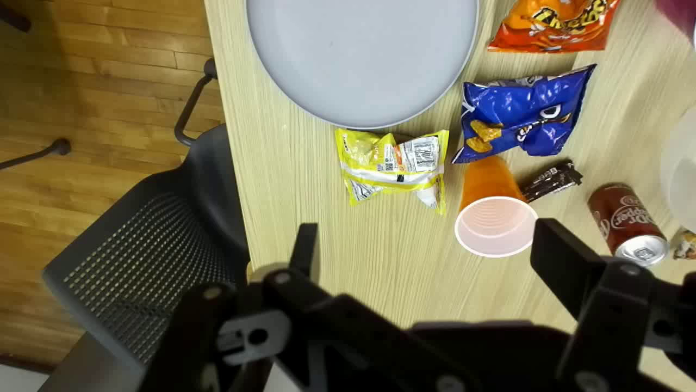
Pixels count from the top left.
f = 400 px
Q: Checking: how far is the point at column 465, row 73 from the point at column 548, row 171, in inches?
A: 6.9 inches
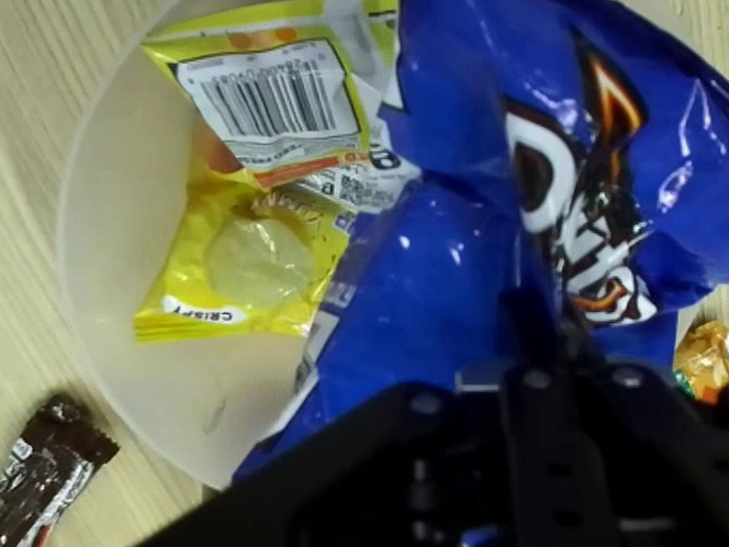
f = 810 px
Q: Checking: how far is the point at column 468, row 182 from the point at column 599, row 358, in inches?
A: 1.7 inches
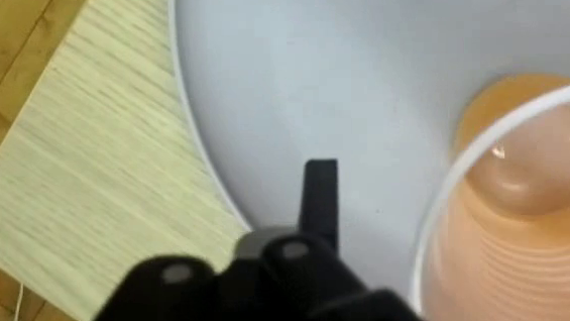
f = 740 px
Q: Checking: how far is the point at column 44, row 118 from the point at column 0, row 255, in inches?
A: 2.3 inches
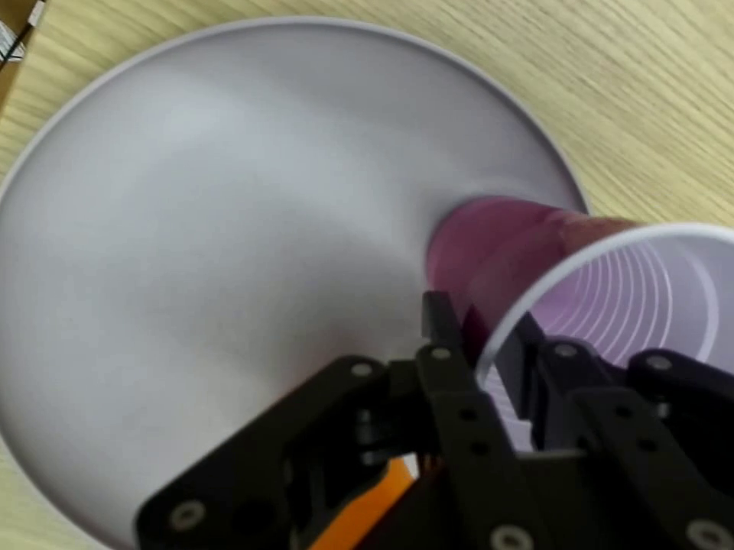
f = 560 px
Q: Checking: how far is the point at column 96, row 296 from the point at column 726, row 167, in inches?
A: 11.0 inches
